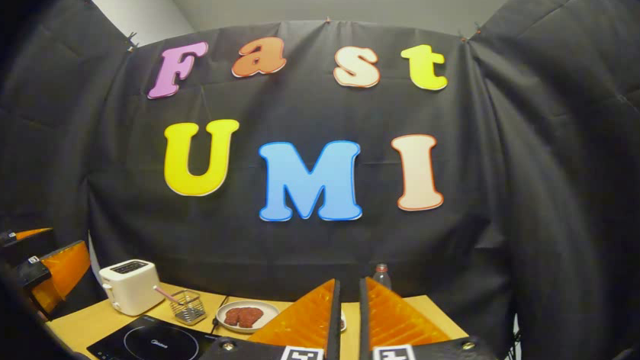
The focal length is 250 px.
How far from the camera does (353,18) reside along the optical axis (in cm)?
176.6

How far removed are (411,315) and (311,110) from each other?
83.3 cm

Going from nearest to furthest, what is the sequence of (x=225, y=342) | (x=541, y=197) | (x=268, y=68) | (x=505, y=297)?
(x=225, y=342) < (x=541, y=197) < (x=505, y=297) < (x=268, y=68)

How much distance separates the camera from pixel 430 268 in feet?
2.50

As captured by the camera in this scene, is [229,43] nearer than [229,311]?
No

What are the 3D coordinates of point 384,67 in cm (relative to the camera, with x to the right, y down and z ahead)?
(24.6, -50.9, 85.2)

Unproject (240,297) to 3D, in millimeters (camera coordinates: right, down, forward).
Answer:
(-315, 503, 798)

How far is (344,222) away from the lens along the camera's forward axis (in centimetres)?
80.4

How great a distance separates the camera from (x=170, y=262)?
0.82 m

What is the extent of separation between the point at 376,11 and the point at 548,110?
185.4cm

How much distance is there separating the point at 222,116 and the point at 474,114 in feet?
3.20

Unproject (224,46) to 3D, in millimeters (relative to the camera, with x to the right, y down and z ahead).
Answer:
(-460, -686, 911)

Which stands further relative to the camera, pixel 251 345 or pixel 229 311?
pixel 229 311

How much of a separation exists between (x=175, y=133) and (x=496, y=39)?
1417 mm

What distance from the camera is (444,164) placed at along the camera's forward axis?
788mm

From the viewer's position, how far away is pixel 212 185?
829 mm

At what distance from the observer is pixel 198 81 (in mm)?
887

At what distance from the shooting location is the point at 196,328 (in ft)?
1.75

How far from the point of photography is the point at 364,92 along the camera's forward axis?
0.84 metres

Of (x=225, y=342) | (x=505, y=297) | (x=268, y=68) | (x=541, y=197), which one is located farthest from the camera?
(x=268, y=68)

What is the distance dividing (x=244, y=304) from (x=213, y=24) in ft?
8.91

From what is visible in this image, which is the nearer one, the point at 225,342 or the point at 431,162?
the point at 225,342

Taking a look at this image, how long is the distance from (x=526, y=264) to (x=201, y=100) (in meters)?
1.37
